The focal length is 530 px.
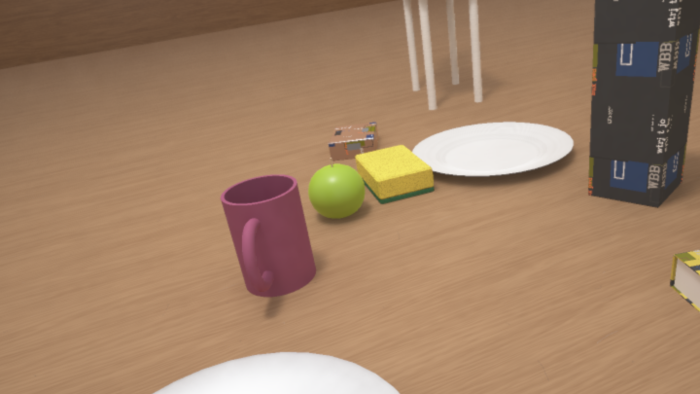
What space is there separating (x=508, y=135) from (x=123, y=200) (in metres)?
0.551

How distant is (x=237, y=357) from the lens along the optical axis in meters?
0.397

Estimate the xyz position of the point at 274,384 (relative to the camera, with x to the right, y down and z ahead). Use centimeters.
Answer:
(-4.9, 12.4, 34.7)

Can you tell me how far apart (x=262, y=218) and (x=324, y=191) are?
0.446ft

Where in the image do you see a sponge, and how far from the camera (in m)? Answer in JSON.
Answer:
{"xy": [395, 174], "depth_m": 0.605}

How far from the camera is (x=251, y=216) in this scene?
0.436 meters

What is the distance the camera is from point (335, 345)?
1.279 ft

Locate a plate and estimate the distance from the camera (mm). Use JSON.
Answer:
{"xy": [493, 148], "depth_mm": 713}

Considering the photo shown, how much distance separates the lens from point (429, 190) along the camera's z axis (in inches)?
24.32

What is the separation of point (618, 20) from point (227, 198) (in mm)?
381

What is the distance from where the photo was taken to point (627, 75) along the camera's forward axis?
1.557ft

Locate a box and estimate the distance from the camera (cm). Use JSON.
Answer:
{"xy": [643, 87], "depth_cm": 46.8}

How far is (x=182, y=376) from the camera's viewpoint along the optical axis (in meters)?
0.389

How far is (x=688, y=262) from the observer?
14.30 inches

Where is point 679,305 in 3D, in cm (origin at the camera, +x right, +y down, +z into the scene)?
(23.7, 7.8, 36.4)

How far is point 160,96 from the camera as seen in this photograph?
153.0 cm
